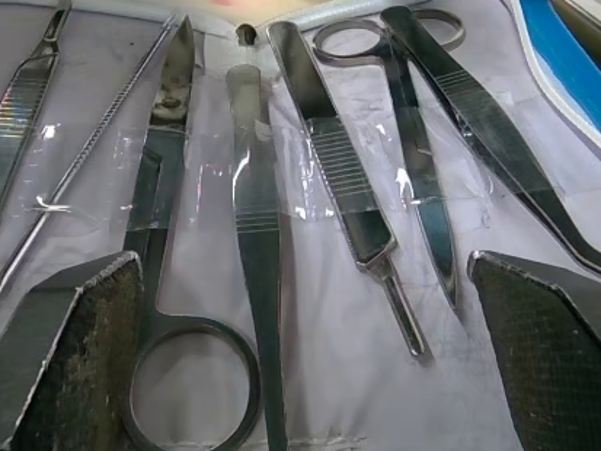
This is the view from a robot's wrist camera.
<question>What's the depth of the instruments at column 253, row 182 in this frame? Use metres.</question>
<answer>0.121 m or so.</answer>
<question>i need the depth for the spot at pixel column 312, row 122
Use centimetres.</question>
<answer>Estimated at 13.5 cm.</answer>
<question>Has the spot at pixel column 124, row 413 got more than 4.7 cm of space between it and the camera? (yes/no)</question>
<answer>Yes</answer>
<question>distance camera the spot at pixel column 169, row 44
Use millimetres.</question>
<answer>Roughly 154 mm.</answer>
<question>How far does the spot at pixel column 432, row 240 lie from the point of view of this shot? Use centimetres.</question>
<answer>Its depth is about 11.2 cm.</answer>
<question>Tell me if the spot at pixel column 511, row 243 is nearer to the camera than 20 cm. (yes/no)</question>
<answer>Yes</answer>
